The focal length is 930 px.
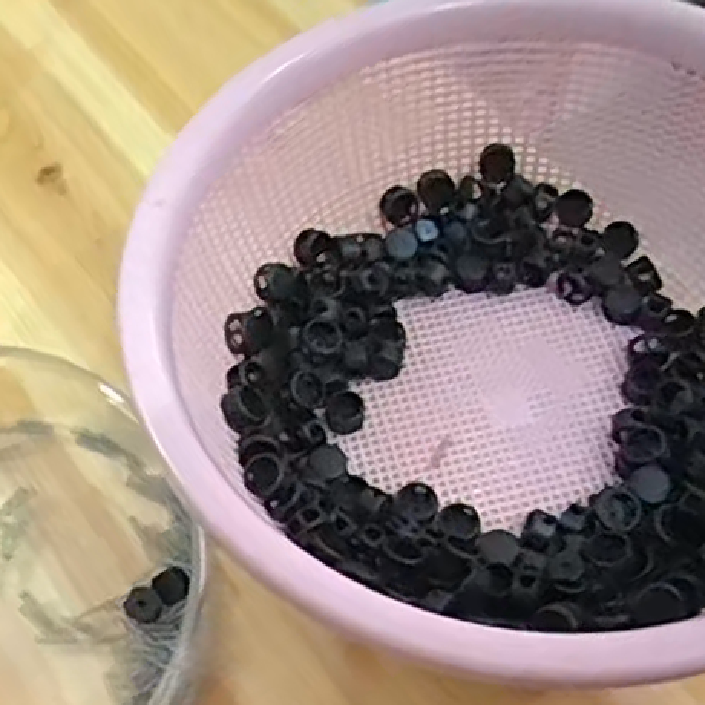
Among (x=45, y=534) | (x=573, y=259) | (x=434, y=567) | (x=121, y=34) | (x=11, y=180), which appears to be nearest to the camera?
(x=434, y=567)

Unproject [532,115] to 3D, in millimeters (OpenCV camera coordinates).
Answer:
(81, -104, 441)

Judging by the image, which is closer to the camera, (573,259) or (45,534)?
(45,534)

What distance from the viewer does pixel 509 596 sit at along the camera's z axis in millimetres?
326

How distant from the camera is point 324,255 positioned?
435 mm

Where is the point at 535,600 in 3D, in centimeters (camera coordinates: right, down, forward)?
(6.6, 8.9, 32.5)

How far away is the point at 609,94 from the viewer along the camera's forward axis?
1.374 feet

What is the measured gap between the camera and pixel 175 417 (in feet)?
0.97

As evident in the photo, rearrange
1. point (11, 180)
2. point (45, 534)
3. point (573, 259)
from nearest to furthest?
point (45, 534) → point (573, 259) → point (11, 180)

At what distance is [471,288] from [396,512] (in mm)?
123

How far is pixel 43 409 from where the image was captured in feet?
1.38

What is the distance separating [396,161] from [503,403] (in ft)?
0.40

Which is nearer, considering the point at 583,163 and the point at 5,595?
the point at 5,595

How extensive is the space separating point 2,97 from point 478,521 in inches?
14.03

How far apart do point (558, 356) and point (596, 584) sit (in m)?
0.12

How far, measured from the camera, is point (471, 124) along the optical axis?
43.8 centimetres

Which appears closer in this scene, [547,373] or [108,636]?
[108,636]

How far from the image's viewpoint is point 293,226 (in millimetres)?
425

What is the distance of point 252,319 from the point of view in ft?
1.31

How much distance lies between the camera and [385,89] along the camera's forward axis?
1.377 ft

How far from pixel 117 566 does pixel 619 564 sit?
0.20 m

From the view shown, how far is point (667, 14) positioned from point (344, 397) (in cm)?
19.5

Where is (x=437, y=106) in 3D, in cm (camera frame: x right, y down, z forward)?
(3.7, -10.5, 42.8)
